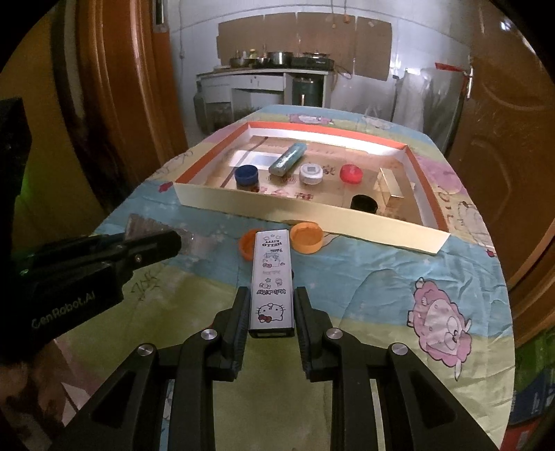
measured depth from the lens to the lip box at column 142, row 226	13.7 cm.
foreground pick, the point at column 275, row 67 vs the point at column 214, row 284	The point at column 214, row 284.
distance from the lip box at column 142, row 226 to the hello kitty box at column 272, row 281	10.2 cm.
